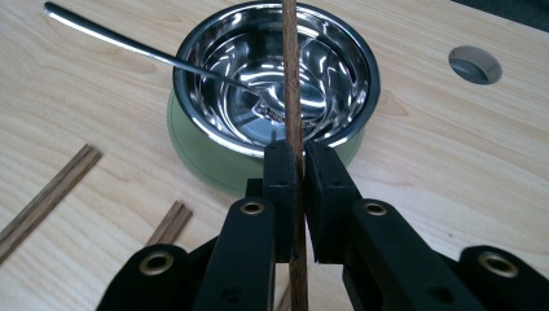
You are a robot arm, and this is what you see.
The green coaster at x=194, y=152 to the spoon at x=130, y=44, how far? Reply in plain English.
Roughly 3 inches in a straight line.
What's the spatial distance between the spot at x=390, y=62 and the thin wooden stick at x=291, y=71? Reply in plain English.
Around 7 inches.
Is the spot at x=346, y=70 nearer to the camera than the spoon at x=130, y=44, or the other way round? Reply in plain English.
The spoon at x=130, y=44, it seems.
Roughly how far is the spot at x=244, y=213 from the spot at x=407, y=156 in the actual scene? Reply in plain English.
My estimate is 7 inches.
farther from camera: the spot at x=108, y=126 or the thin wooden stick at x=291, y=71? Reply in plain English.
The spot at x=108, y=126, I'd say.
